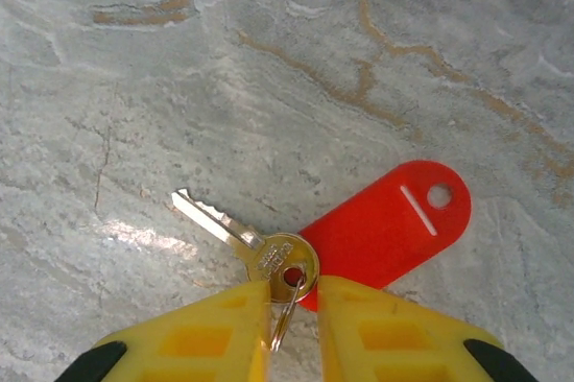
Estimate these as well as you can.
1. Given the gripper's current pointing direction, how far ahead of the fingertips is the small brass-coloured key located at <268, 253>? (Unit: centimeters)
0.9
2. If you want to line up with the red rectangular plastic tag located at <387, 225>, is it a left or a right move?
right
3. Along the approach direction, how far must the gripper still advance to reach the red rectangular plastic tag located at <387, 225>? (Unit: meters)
0.010
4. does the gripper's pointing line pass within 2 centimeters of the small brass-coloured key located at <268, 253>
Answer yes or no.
yes
